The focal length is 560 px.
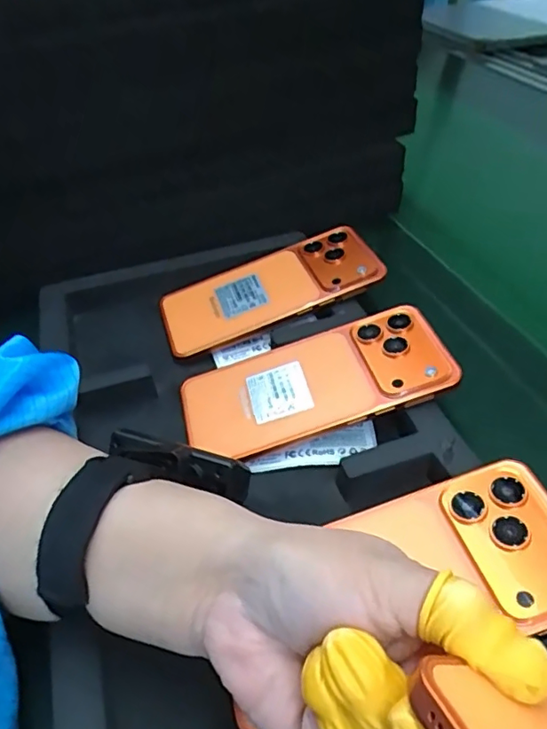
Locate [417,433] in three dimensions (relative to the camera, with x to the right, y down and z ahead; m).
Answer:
(0.081, 0.039, 0.313)

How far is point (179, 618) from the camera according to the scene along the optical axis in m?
0.191

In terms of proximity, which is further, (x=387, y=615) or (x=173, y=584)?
(x=173, y=584)

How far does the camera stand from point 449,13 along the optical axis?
1.273 meters

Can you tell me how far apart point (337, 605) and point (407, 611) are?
19 mm

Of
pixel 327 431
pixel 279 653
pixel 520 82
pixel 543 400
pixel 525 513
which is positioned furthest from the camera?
pixel 520 82

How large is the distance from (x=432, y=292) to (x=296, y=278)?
0.123 meters

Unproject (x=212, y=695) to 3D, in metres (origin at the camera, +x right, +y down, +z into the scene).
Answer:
(-0.025, 0.139, 0.233)

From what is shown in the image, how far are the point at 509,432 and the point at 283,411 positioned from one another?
0.148 metres

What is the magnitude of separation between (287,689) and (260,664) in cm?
1.1

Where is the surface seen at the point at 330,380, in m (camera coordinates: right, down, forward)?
(0.035, 0.010, 0.345)

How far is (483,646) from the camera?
143 millimetres

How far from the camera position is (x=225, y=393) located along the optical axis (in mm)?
355

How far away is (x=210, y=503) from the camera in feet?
0.714

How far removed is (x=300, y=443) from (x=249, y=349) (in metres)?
0.100

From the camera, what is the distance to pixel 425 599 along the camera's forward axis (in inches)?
6.01

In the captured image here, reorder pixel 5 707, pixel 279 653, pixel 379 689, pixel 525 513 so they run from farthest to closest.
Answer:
pixel 525 513, pixel 5 707, pixel 279 653, pixel 379 689

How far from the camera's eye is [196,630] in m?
0.188

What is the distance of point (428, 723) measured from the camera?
12.6 centimetres

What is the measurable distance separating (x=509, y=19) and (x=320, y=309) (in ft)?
3.240

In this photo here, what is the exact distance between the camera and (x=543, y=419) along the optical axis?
36.1cm

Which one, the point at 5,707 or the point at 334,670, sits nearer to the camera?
the point at 334,670

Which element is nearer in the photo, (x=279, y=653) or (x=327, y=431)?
(x=279, y=653)
